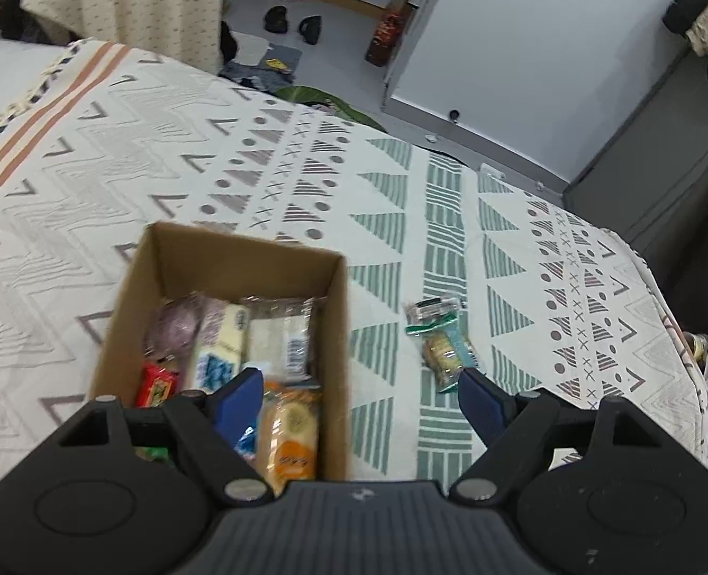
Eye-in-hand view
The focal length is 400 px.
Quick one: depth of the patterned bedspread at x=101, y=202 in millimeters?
362 millimetres

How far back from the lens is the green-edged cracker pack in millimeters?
379 millimetres

